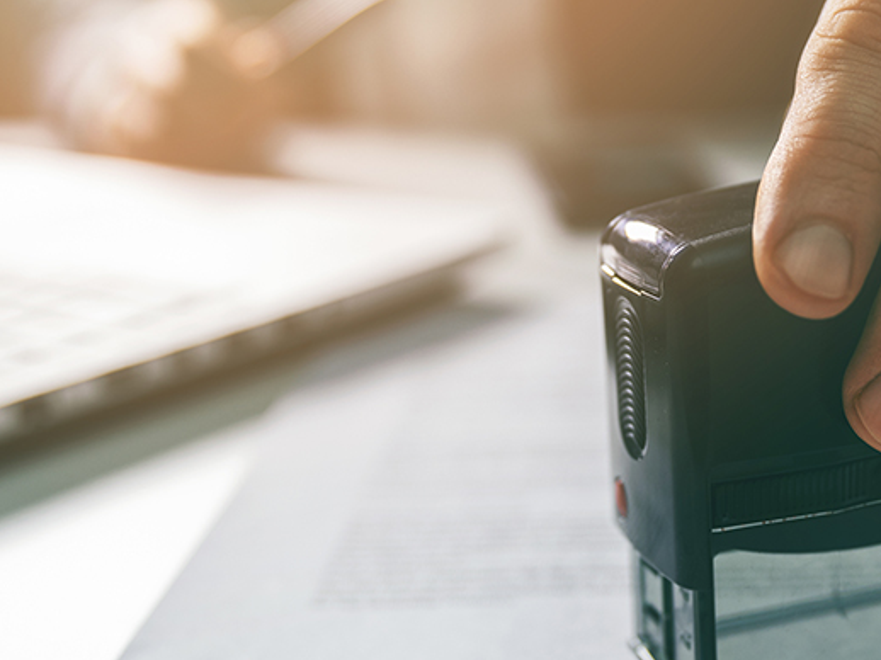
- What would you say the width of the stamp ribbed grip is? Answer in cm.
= 0.4
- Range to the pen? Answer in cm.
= 48.9
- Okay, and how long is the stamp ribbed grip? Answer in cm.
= 2.0
